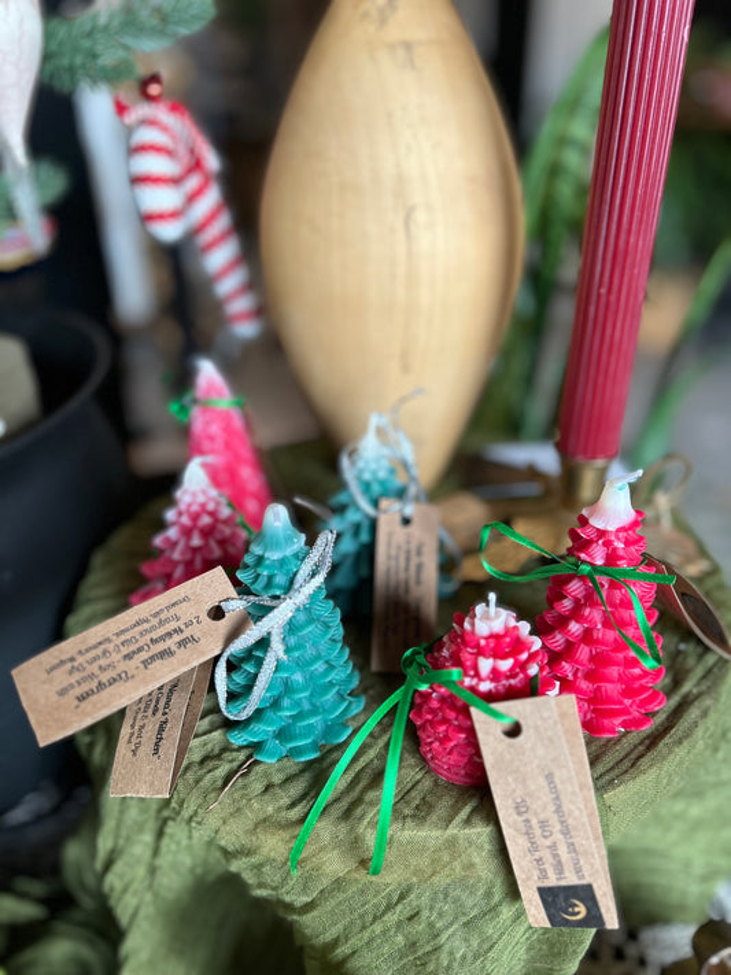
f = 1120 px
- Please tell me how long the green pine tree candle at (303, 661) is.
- Judging from the image, the green pine tree candle at (303, 661) is about 7 cm long.
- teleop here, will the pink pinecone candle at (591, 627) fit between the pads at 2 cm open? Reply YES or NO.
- NO.
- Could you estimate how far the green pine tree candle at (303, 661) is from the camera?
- Relative to the camera, the green pine tree candle at (303, 661) sits at a depth of 32 cm.
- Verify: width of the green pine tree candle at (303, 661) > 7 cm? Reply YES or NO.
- NO.
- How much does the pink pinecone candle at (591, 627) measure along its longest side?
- The overall length of the pink pinecone candle at (591, 627) works out to 7 cm.
